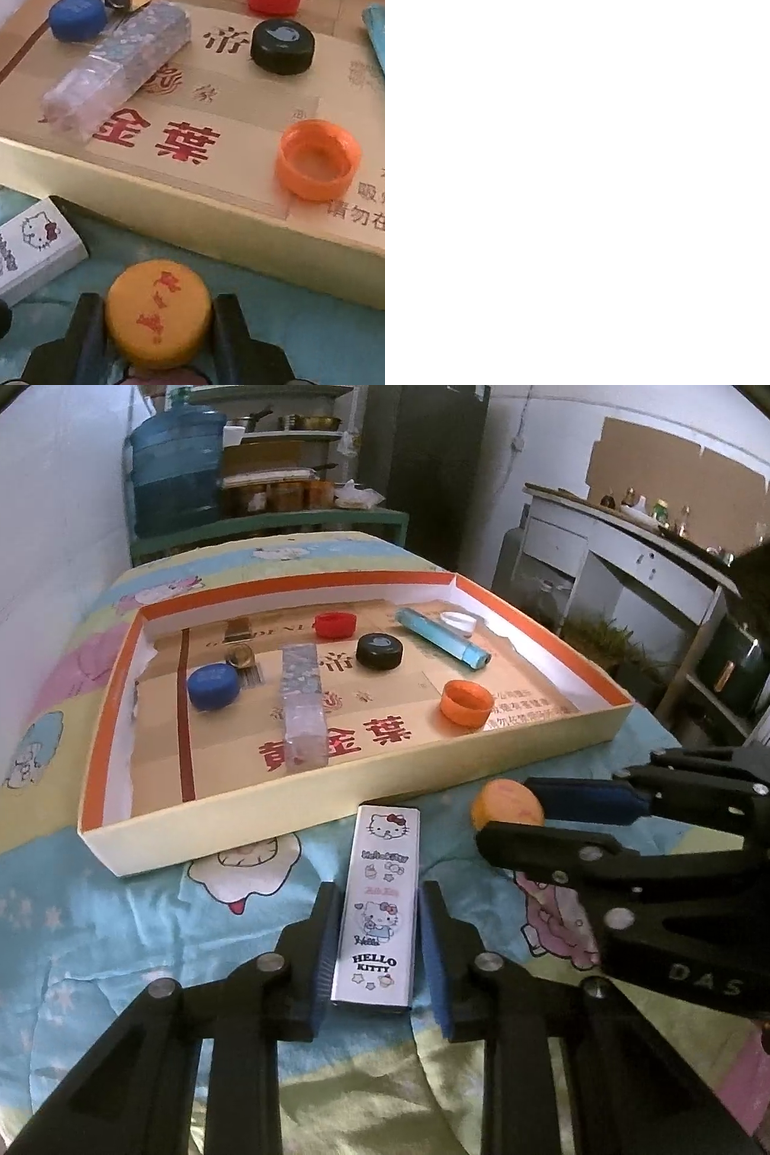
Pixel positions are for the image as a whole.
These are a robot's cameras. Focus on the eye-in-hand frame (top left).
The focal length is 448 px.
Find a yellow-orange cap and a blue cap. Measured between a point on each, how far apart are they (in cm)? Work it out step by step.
Yellow-orange cap: at (157, 313), depth ≈ 11.6 cm
Blue cap: at (79, 17), depth ≈ 21.0 cm
Offset in the image plane ≈ 12.7 cm
Depth offset = 21.0 − 11.6 = 9.4 cm
Distance = √(offset in the image plane² + depth offset²) = √(12.7² + 9.4²) = 15.8 cm
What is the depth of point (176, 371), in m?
0.121
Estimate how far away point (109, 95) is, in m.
0.175
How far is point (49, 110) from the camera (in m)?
0.171
